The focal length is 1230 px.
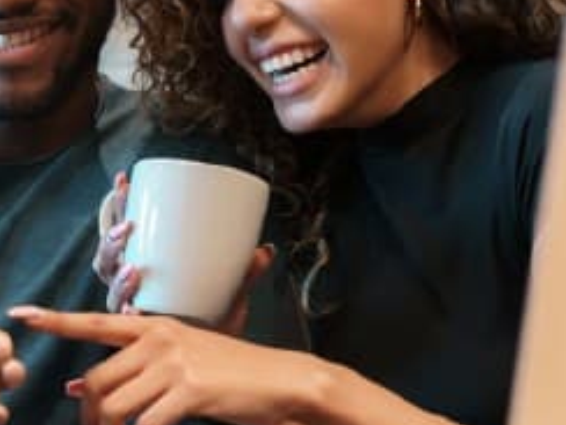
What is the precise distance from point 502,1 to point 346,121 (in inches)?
7.3

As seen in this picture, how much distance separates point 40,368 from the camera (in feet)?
3.47

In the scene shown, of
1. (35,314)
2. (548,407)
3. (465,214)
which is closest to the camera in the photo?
(548,407)

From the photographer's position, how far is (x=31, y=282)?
1.09 metres

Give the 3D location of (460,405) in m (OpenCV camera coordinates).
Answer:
(0.15, 0.17, 1.10)

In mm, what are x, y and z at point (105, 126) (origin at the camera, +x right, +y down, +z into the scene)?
(-174, -84, 1196)

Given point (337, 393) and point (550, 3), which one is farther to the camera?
point (550, 3)

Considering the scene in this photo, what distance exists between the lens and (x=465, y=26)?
1204mm

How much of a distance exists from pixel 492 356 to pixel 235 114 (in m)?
0.36

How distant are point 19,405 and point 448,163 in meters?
0.44

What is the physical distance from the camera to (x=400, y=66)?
1.21 meters

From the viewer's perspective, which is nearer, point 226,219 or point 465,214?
point 226,219

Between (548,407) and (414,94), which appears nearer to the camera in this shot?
(548,407)

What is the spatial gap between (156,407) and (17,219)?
418 mm

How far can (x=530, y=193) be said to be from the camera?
3.56ft

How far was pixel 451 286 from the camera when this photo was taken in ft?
3.68

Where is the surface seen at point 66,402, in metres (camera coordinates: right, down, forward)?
(-0.19, 0.17, 1.07)

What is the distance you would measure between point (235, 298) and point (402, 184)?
266mm

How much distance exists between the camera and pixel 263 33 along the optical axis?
113cm

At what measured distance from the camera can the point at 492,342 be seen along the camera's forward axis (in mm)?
1106

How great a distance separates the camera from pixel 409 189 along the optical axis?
45.5 inches

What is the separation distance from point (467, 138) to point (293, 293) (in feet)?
0.70

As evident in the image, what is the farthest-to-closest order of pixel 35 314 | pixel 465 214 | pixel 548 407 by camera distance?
pixel 465 214 → pixel 35 314 → pixel 548 407
